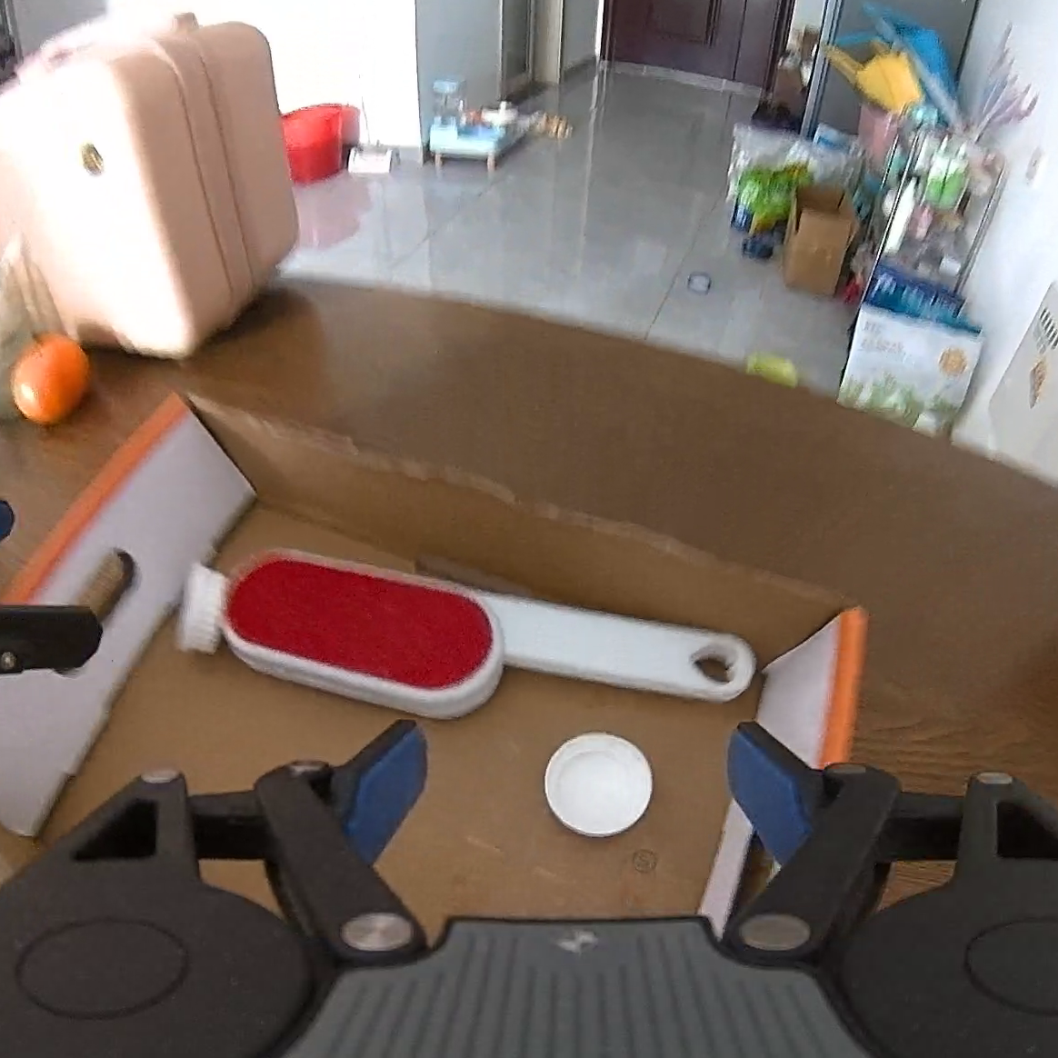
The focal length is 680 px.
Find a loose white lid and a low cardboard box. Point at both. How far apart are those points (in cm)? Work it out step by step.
Loose white lid: at (599, 781), depth: about 25.7 cm
Low cardboard box: at (414, 473), depth: about 27.6 cm
Gap in the image plane: about 14.6 cm
Depth gap = 27.6 - 25.7 = 1.9 cm
Distance = sqrt(gap in the image plane^2 + depth gap^2) = sqrt(14.6^2 + 1.9^2) = 14.7 cm
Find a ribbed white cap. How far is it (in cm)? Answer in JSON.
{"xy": [200, 608], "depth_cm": 26.8}
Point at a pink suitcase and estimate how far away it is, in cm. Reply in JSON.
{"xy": [131, 183], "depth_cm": 28.2}
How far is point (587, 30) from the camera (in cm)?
323.9
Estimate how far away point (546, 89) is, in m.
3.08
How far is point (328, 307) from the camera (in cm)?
45.6
